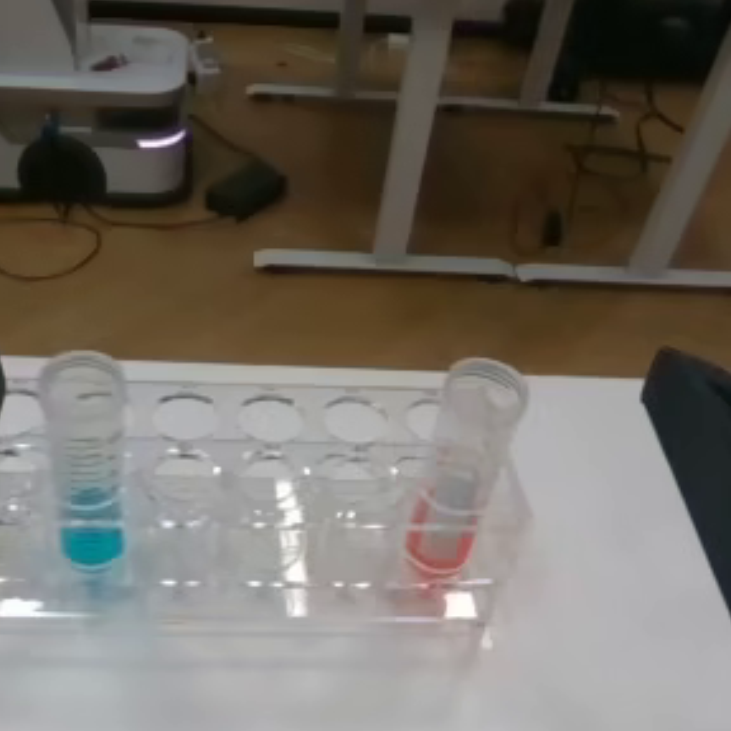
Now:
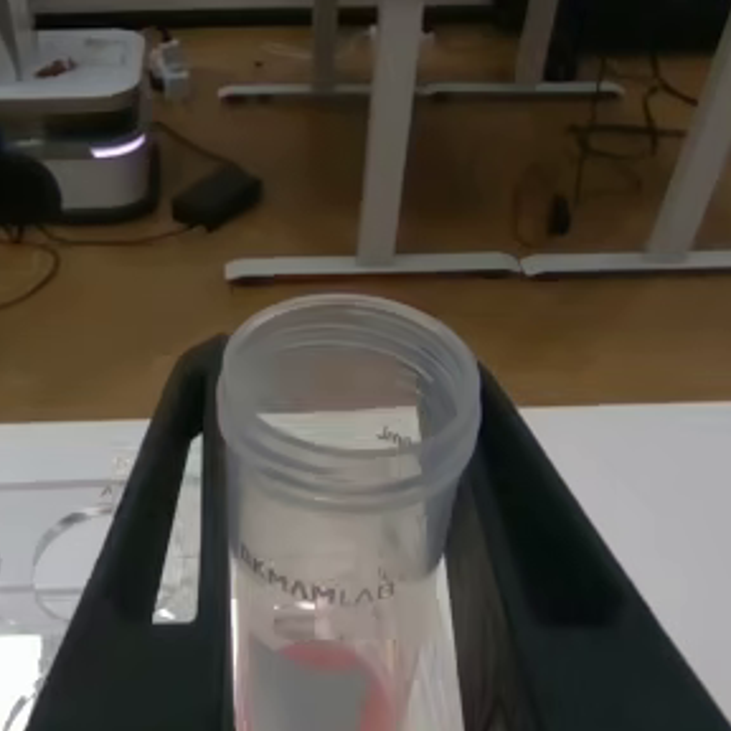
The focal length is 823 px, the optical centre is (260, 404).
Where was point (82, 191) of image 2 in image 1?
[125, 176]
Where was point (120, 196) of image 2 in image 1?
[159, 183]
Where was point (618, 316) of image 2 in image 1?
[599, 322]
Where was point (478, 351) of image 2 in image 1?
[475, 345]
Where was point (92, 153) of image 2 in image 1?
[138, 143]
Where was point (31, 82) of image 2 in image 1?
[87, 75]
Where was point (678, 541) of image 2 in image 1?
[619, 450]
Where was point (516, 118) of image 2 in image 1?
[520, 134]
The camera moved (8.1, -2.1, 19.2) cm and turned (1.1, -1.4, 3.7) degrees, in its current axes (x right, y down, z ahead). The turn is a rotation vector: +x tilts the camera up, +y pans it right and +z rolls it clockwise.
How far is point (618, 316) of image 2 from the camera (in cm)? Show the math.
Match in image 1: (599, 322)
Lens distortion: small
Without the rotation = (599, 322) rotated by (-1.1, 1.4, -3.7) degrees = (616, 315)
Parallax in x = 616 - 618 = -2 px, too small to triangulate
Depth by eye ≈ 156.3 cm
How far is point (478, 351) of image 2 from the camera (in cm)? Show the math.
Match in image 1: (475, 345)
Lens distortion: small
Without the rotation = (475, 345) rotated by (-1.1, 1.4, -3.7) degrees = (493, 346)
Parallax in x = 493 - 478 = 15 px
Pixels from centre = 493 - 260 = 233 px
Depth = (focal length * move right - pixels from centre * move ahead) / parallax = (823 * 8.1 - 233 * 19.2) / 15 = (6666.3 - 4473.6) / 15 = 2192.7 / 15 = 146.2 cm
